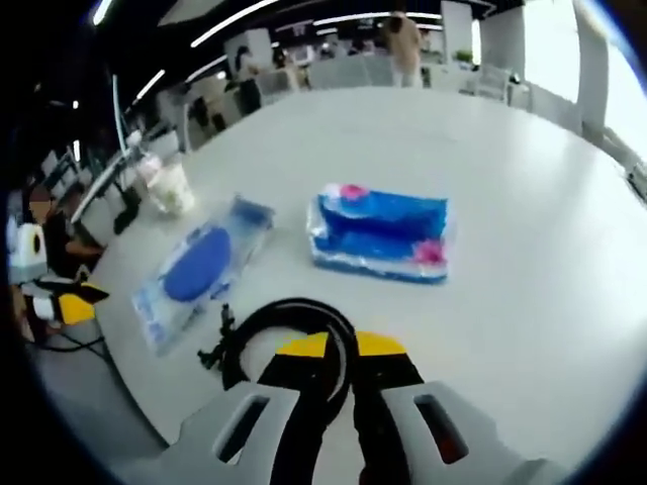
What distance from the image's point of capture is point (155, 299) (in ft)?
0.614

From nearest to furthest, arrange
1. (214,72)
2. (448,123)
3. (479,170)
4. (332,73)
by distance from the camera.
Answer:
(479,170) < (448,123) < (332,73) < (214,72)

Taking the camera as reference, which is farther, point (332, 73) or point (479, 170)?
point (332, 73)

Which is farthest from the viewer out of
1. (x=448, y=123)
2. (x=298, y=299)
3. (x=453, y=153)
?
(x=448, y=123)

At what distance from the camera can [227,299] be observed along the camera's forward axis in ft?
0.607

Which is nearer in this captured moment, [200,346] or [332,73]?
[200,346]

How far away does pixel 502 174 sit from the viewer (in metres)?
0.246

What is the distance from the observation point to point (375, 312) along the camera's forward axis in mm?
158

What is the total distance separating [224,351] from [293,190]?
0.707 feet

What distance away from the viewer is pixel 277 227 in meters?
0.240

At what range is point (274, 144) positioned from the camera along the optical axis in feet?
1.374

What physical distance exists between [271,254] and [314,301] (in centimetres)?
7.5

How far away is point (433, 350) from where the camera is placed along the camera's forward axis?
0.421ft

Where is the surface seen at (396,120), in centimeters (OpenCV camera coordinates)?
(14.4, -26.3, 41.8)

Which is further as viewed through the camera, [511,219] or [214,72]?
[214,72]

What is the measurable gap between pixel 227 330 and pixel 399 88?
3.193ft

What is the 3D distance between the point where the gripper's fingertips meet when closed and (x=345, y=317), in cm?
3.1

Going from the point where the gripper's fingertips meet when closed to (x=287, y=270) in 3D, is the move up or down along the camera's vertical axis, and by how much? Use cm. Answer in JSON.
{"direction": "up", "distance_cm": 2.4}

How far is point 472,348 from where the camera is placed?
0.395ft

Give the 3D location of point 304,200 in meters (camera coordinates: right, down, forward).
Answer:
(-0.035, -0.046, 0.265)

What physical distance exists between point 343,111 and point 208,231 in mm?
471

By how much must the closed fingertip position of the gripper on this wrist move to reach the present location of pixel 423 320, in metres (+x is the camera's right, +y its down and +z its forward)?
(0.058, 0.008, 0.018)

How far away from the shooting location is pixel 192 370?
0.447 ft

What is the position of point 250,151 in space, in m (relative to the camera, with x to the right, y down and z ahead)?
(-0.184, -0.192, 0.427)

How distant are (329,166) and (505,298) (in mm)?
286

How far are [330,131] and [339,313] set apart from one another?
38.0 centimetres

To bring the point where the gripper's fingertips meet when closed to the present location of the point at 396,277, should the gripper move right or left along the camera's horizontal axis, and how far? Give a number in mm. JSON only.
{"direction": "right", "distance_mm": 43}
